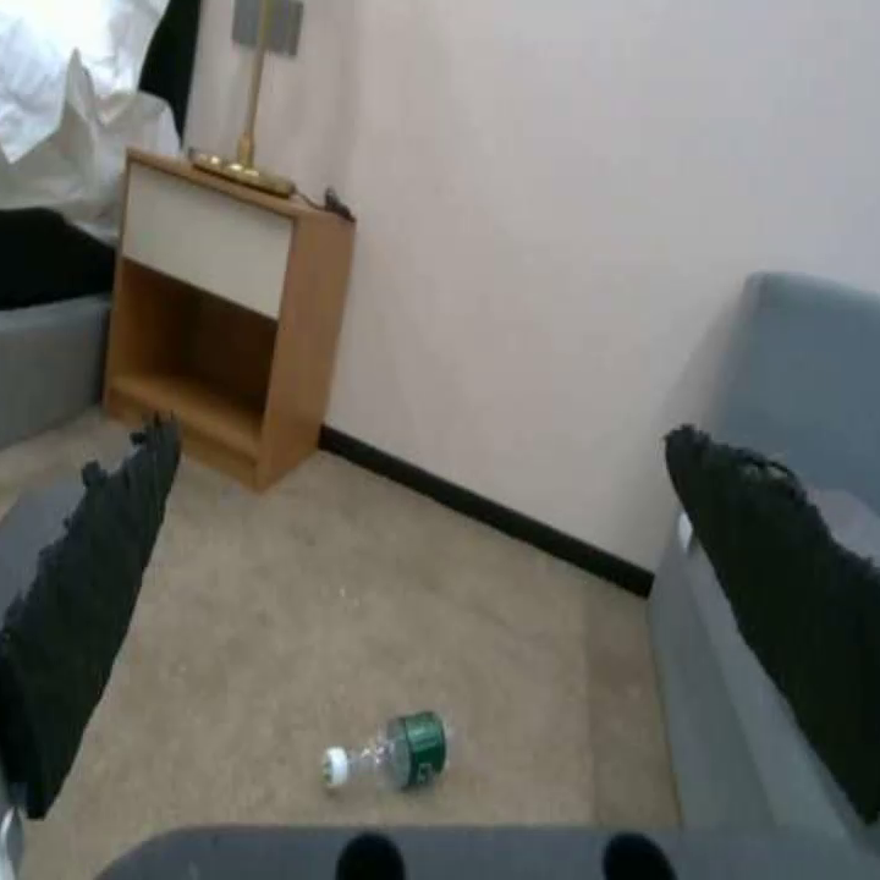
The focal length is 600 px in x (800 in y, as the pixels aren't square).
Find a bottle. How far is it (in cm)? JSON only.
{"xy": [389, 752], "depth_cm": 70.5}
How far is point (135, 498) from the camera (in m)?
0.105
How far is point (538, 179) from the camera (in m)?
1.293
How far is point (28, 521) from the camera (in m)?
0.087
